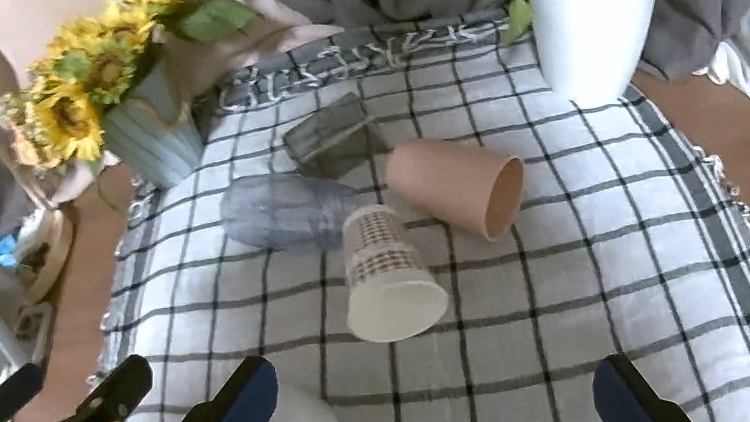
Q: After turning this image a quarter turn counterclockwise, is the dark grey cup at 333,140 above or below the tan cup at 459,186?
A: below
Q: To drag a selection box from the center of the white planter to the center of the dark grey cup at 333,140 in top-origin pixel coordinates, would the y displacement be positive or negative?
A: positive
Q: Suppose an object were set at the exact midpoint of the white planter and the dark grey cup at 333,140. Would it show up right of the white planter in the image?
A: no
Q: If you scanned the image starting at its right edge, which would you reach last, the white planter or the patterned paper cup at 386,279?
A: the patterned paper cup
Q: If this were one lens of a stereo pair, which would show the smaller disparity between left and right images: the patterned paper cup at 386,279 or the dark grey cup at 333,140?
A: the dark grey cup
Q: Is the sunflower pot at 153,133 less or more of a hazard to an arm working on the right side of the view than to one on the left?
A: less
